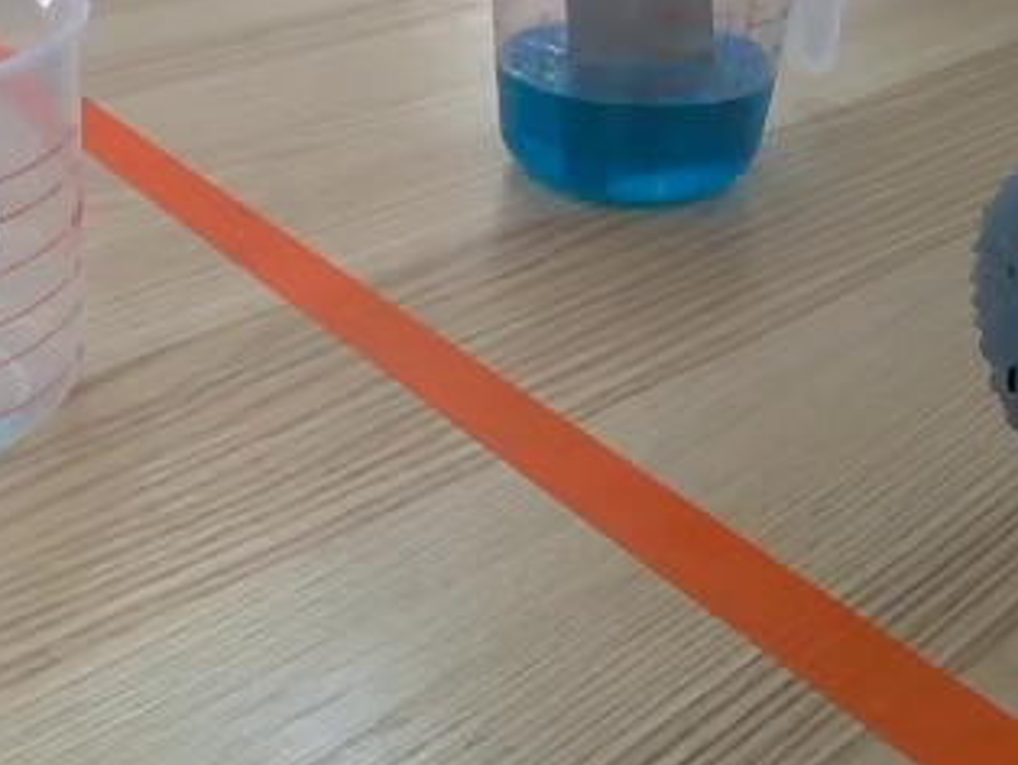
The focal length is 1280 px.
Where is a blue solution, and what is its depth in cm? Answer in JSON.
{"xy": [653, 134], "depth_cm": 34.3}
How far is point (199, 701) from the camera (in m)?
0.20
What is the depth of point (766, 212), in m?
0.36
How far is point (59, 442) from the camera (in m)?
0.27
